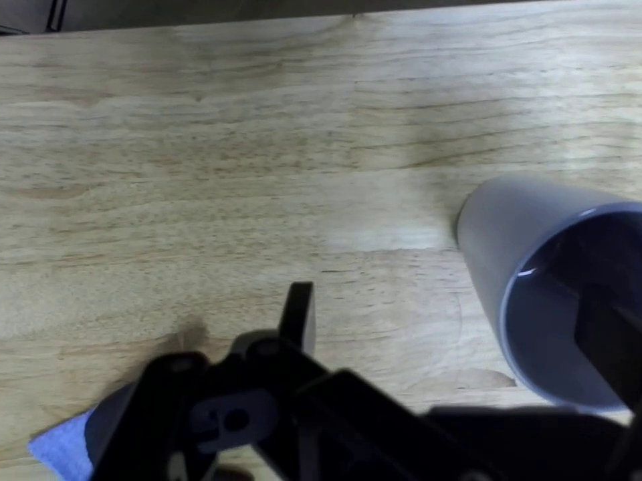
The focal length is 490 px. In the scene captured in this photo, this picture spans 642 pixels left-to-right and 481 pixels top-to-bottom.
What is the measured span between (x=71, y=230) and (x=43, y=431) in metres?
0.156

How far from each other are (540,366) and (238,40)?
0.229m

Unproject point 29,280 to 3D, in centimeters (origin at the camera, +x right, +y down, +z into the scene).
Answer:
(-18.8, 2.6, 33.3)

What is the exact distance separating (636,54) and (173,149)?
0.885ft

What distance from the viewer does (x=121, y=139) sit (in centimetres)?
30.2

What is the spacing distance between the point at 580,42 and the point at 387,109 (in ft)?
0.366

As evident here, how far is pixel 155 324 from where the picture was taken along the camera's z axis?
0.334 meters

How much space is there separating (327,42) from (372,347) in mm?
191

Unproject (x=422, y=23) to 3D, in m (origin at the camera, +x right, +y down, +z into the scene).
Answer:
(0.056, -0.120, 0.268)

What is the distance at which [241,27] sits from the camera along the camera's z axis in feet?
0.910

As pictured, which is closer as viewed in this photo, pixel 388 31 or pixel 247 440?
pixel 247 440

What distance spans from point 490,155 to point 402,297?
104mm

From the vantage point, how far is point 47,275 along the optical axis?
33.1 cm

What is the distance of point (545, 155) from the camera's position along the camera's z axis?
0.921 feet

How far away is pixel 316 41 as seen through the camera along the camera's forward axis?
0.276 metres

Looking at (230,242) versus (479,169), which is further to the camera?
(230,242)

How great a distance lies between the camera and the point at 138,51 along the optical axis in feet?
0.941

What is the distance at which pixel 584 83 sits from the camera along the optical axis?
0.879ft

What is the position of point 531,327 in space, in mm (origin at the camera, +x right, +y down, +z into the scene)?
(104, 43, 235)

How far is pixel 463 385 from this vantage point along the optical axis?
0.328m

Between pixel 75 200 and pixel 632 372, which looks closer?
pixel 632 372

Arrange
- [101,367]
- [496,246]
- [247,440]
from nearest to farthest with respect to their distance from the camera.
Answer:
[247,440]
[496,246]
[101,367]

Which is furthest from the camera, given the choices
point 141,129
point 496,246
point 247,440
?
point 141,129
